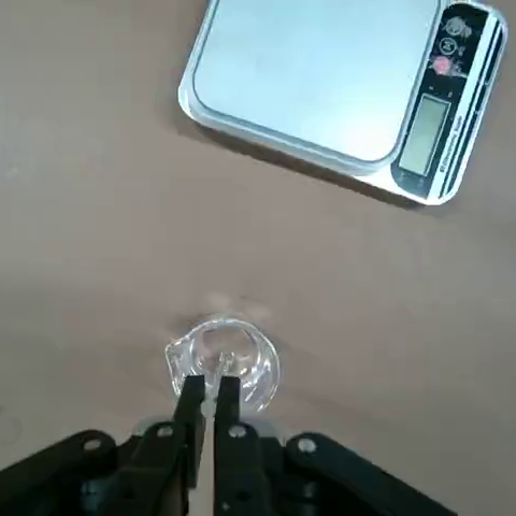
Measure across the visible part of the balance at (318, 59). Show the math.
Physical size ≈ 19.8 cm
Opposite edges: (203, 21), (482, 114)
Apparent size = sqrt((482 - 203)^2 + (114 - 21)^2) = 294 px
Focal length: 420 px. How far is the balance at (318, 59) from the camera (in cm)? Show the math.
Distance from the camera = focal length * physical size / apparent size = 420 * 19.8 / 294 = 28.3 cm
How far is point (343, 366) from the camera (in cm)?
29.8
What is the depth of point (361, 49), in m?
0.269
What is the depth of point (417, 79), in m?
0.269
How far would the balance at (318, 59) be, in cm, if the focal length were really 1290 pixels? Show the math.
Distance from the camera = focal length * physical size / apparent size = 1290 * 19.8 / 294 = 86.9 cm
